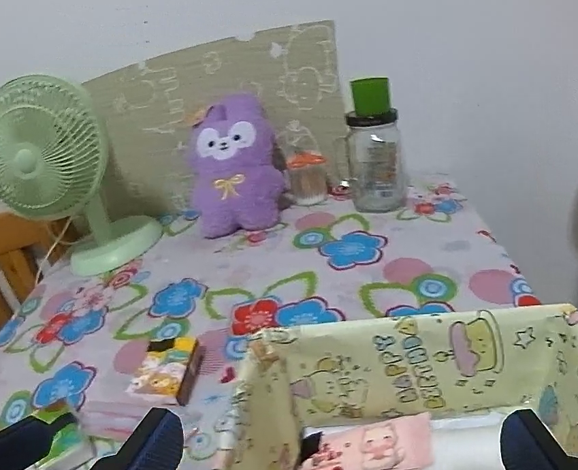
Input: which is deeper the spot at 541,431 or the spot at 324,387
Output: the spot at 324,387
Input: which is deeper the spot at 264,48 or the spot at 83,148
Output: the spot at 264,48
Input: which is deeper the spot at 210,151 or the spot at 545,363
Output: the spot at 210,151
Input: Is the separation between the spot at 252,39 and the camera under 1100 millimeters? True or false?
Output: true
